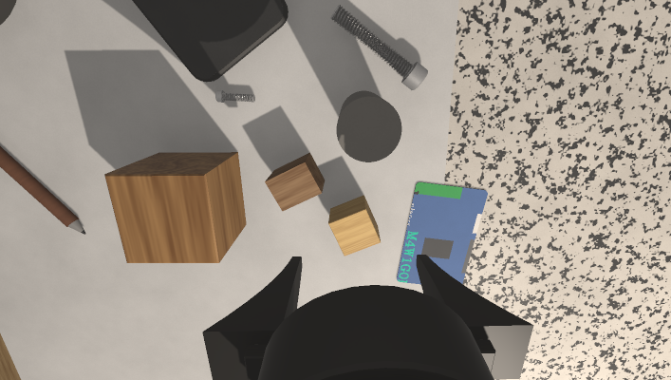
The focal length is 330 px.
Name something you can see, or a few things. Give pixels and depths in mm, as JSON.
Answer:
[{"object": "card", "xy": [441, 229], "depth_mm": 247}, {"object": "cylinder", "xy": [368, 127], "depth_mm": 158}, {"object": "bolt", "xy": [396, 61], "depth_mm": 200}, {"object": "block", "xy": [354, 225], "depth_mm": 220}, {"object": "pen", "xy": [23, 178], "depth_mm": 240}]

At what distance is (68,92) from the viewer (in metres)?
0.227

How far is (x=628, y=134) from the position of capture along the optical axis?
0.717 feet

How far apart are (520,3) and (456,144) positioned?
0.093 m

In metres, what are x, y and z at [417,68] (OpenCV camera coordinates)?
(0.051, -0.074, 0.198)

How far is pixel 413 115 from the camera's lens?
0.221 m

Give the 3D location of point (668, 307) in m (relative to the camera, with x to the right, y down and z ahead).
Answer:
(0.279, 0.098, 0.263)

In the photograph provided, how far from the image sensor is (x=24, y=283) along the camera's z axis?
281 mm

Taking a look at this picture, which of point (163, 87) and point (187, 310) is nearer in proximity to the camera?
point (163, 87)

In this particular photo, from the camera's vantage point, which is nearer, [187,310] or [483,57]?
[483,57]

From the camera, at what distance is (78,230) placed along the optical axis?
0.834ft

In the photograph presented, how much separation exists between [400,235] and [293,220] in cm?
8.3

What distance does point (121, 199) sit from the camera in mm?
189

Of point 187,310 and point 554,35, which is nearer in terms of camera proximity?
point 554,35

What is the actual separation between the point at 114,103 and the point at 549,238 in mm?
332

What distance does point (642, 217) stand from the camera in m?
0.238

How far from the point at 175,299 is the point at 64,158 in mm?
136

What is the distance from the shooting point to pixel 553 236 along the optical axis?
0.246 metres
